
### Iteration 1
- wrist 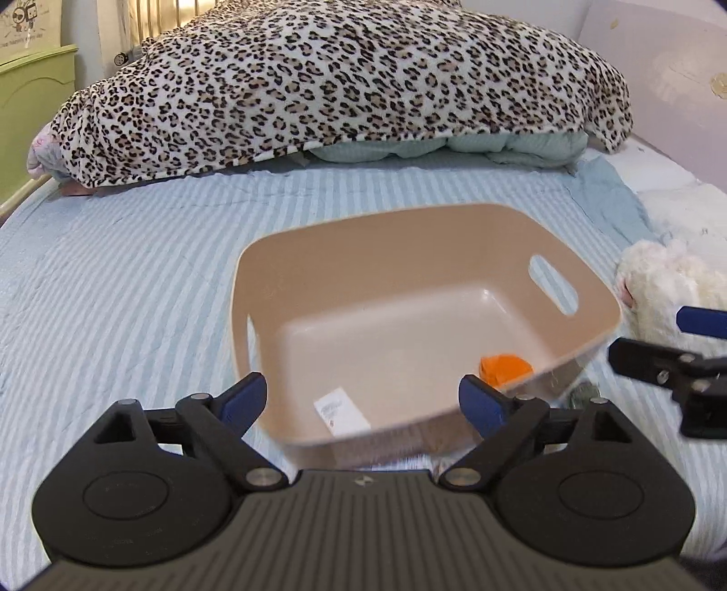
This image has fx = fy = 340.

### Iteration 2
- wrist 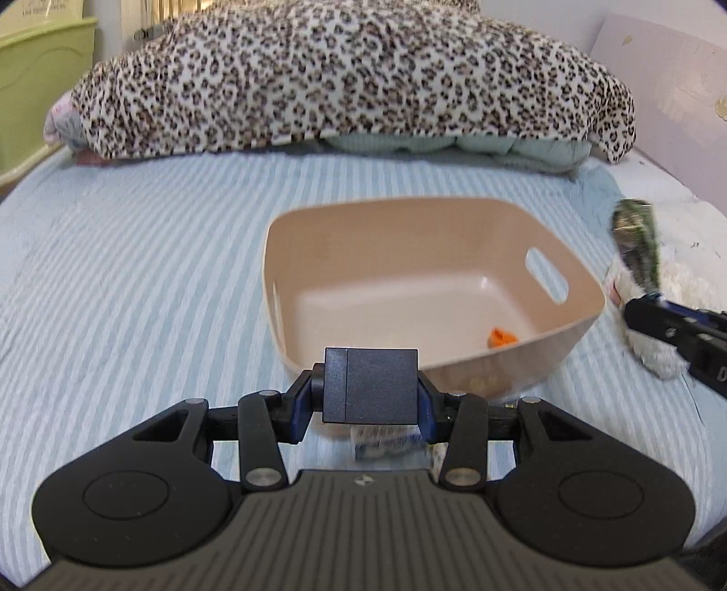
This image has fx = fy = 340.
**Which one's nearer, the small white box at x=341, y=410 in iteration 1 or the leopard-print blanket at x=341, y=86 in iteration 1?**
The small white box is nearer the lens.

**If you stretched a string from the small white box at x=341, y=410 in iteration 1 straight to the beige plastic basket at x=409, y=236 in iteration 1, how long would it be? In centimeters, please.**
Roughly 18.2 cm in a straight line.

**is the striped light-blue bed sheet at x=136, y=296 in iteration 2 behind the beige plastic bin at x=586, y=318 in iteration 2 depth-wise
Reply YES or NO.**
YES.

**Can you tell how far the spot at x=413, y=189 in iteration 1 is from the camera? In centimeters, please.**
Approximately 58.8 cm.

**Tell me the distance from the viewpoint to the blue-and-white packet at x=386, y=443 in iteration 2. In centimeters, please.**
It's roughly 24.2 cm from the lens.

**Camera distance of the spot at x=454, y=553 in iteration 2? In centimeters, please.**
The camera is 4.0 cm from the spot at x=454, y=553 in iteration 2.

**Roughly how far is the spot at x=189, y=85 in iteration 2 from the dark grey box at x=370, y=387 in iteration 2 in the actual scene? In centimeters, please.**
Roughly 74.0 cm.

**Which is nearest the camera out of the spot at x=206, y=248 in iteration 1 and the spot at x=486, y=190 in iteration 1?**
The spot at x=206, y=248 in iteration 1 is in front.

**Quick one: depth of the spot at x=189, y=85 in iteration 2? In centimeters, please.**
Close to 54.6 cm.

